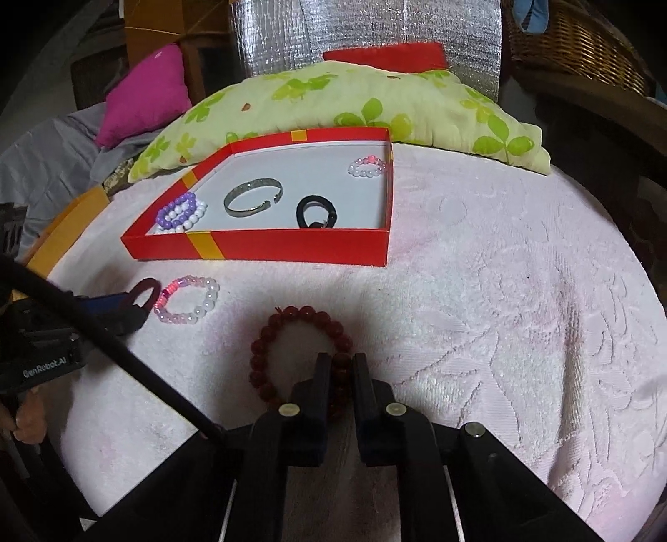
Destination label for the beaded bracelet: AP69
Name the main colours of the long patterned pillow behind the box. Pale yellow-green with green leaves
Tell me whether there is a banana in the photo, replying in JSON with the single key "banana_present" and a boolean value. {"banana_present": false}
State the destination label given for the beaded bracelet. The destination label for the beaded bracelet is AP69.
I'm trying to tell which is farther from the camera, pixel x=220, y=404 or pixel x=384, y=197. pixel x=384, y=197
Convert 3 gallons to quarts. 3 gallons is equal to 12 quarts.
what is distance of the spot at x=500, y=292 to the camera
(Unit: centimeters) 15.4
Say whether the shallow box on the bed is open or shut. The shallow box is open, with its contents in view.
